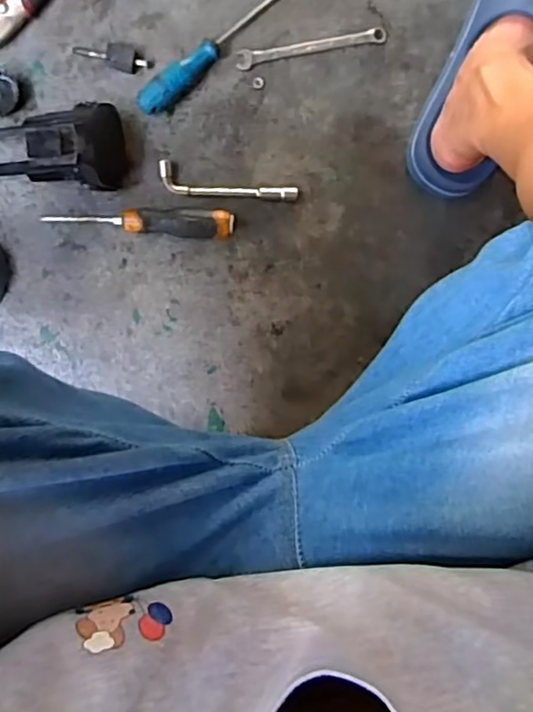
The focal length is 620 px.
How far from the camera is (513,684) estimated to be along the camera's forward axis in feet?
0.796

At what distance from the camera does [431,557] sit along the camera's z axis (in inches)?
14.16

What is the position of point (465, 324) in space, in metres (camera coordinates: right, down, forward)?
(0.112, -0.018, 0.353)

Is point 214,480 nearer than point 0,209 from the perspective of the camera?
Yes

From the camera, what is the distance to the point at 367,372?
42.0cm

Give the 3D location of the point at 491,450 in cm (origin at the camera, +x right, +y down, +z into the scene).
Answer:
(11.4, 4.8, 32.0)

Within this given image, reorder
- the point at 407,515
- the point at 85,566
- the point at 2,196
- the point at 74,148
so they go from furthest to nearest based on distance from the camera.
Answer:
1. the point at 2,196
2. the point at 74,148
3. the point at 407,515
4. the point at 85,566

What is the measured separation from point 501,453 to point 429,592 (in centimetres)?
7.7

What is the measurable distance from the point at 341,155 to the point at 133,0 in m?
0.260

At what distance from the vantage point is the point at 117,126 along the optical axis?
611mm

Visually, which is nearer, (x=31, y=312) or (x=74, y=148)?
(x=74, y=148)

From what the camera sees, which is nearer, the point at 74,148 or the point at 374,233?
the point at 74,148

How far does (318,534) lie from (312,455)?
0.048 m

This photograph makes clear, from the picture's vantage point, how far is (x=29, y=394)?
336 millimetres

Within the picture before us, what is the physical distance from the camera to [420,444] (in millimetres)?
349

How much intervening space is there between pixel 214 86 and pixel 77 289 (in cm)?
25.5

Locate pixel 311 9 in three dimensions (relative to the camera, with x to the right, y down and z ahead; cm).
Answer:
(4.6, -35.8, 63.5)

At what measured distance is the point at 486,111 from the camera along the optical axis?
540mm

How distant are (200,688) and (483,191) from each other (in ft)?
1.832

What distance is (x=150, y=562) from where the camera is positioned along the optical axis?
1.135 feet

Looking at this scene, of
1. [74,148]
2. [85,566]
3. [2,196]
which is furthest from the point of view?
[2,196]

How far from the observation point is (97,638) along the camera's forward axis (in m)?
0.292

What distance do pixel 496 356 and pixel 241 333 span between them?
0.382m
